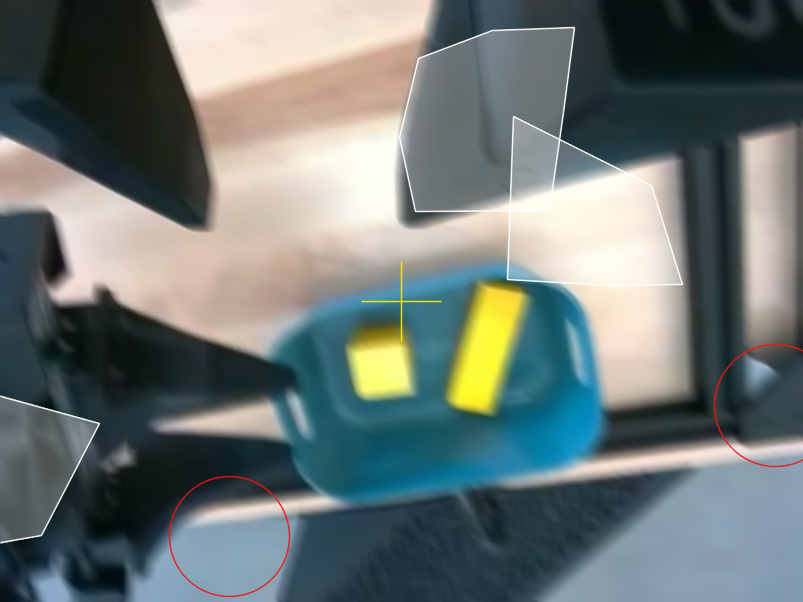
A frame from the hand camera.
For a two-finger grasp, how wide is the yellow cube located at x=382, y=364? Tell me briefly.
Around 1.3 inches across.
